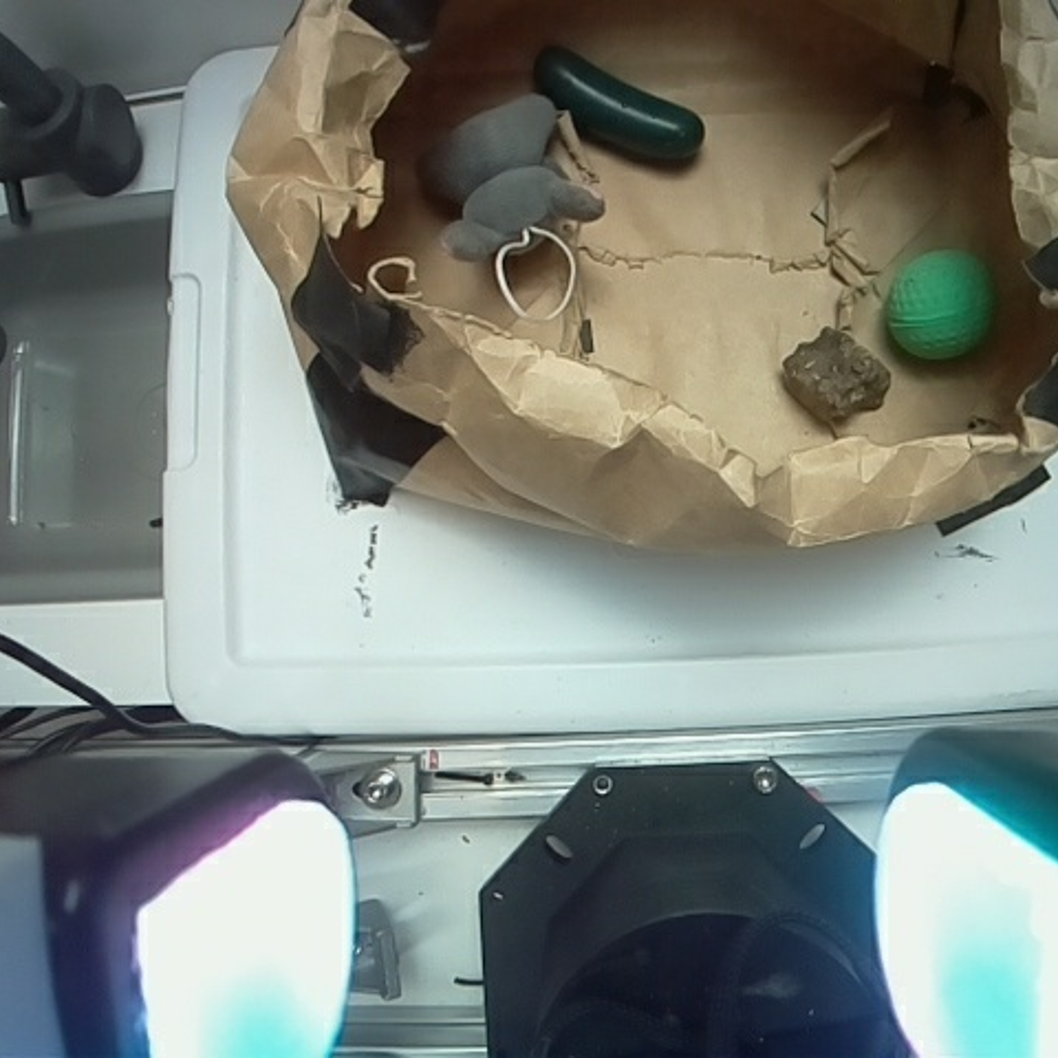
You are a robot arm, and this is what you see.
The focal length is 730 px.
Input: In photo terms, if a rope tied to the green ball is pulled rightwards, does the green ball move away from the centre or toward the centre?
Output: away from the centre
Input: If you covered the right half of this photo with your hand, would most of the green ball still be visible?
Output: no
